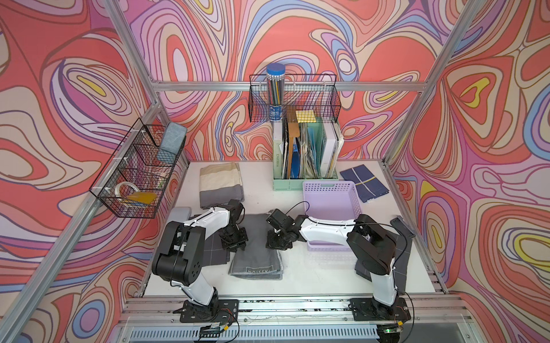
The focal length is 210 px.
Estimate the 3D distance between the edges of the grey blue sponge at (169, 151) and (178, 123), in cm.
11.5
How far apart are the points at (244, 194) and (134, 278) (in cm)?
56.2
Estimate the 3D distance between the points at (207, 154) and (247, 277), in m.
0.732
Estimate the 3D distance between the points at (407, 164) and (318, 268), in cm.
70.6
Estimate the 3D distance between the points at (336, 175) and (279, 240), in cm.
46.9
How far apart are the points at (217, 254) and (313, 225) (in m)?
0.457
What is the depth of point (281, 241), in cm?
78.2
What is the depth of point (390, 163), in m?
1.250
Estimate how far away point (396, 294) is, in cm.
64.8
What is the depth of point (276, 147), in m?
0.931
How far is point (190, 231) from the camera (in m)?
0.512
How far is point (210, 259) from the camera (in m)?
0.856
